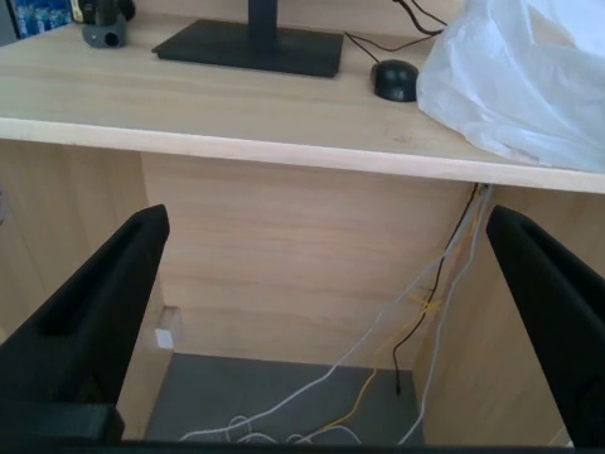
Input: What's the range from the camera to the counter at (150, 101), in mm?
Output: 382 mm.
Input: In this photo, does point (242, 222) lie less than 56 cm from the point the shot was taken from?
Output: No.
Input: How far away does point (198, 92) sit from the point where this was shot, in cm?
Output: 40.9 cm.
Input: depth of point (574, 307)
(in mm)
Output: 91 mm.
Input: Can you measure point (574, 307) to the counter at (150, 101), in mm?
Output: 378 mm.
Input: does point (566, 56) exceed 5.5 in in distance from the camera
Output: Yes.
